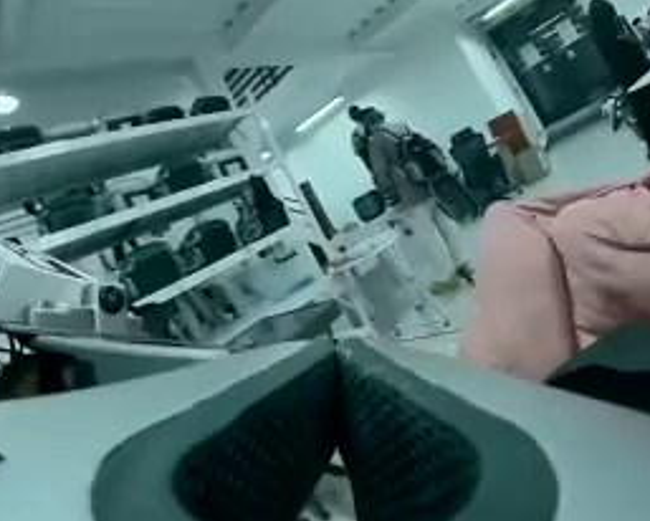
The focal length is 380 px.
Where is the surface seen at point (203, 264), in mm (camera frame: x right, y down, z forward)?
(-704, 37, 2213)

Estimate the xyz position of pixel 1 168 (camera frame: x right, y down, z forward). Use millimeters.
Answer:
(-1564, -348, 1495)

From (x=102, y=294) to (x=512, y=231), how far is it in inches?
24.75

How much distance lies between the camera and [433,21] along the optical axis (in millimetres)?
4373

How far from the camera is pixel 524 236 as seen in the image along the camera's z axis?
622mm

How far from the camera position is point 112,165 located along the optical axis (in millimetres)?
2231

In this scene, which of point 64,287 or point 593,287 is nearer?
point 64,287

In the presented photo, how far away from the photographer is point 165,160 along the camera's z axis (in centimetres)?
261.2

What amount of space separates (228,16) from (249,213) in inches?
77.53

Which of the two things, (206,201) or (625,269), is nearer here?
(625,269)

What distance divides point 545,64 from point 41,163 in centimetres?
608.5

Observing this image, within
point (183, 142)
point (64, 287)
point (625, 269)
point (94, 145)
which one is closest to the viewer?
point (64, 287)

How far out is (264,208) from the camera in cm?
240.7

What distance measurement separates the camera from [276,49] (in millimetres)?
3709

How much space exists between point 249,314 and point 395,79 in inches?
160.80

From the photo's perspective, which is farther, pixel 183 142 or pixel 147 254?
pixel 183 142

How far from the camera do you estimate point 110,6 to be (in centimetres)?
209.3

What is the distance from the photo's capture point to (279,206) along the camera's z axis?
8.058ft

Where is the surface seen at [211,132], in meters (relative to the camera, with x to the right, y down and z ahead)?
(-0.830, -0.888, 2.568)

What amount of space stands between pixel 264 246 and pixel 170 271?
587 millimetres

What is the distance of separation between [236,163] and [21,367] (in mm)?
2543

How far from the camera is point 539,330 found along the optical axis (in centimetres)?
58.1

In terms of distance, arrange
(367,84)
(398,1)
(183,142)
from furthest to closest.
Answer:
(367,84) > (398,1) > (183,142)
